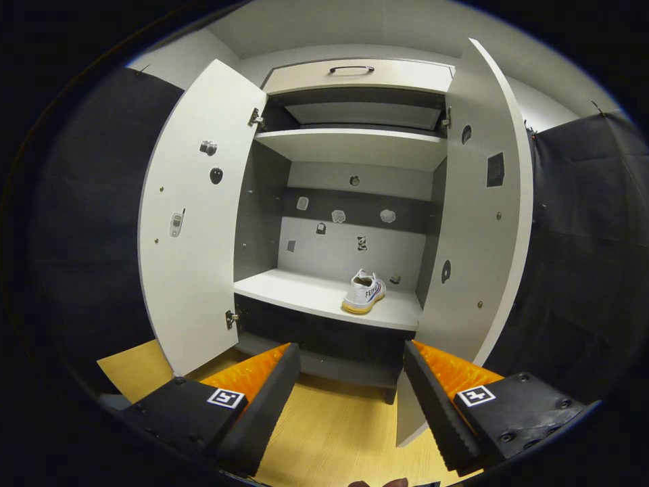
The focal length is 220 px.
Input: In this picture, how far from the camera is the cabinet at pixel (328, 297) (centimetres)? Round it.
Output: I'd say 54 centimetres.
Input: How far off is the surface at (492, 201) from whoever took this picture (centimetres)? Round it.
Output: Looks like 17 centimetres.
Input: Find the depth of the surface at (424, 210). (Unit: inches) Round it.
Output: Estimated at 25 inches.
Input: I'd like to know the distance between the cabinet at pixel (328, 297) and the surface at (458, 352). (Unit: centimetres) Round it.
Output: It comes to 39 centimetres.
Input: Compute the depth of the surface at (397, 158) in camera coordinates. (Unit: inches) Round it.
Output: About 22 inches.
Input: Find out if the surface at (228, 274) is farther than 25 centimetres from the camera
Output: Yep.
